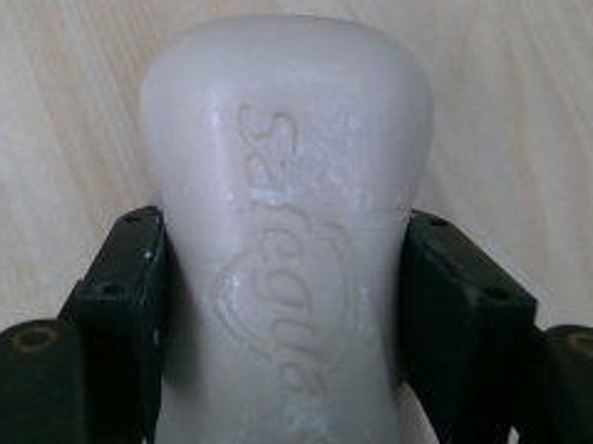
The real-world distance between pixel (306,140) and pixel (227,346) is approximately 3 centimeters.
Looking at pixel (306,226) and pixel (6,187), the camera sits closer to pixel (306,226).
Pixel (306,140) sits 8 centimeters from the camera.
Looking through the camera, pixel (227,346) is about 8 centimeters away.
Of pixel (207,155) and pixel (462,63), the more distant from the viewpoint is pixel (462,63).
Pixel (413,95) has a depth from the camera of 9 centimeters.
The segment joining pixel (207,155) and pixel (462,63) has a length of 12 centimeters.
